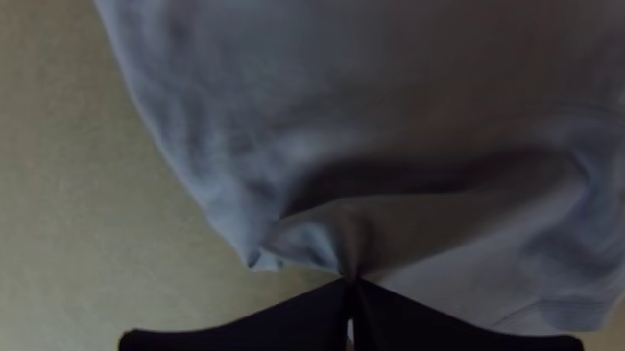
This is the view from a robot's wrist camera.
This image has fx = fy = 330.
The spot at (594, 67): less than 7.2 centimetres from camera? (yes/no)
no
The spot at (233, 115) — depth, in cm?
10.7 centimetres
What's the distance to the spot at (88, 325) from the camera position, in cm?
13.9 centimetres
